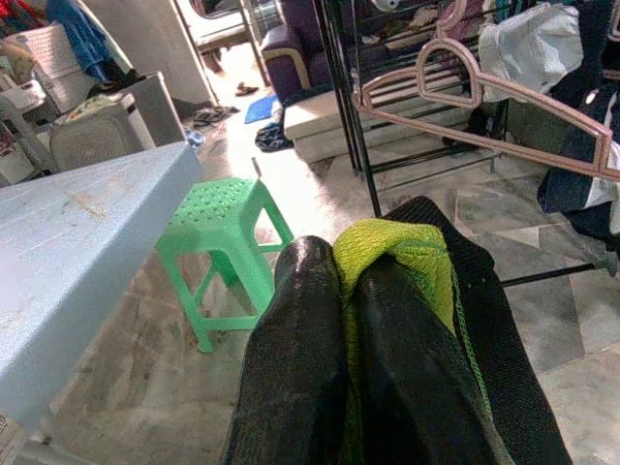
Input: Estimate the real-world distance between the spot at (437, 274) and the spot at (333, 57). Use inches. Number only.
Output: 46.6
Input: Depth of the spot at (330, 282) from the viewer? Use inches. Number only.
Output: 2.8
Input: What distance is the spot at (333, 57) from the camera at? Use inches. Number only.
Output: 45.3
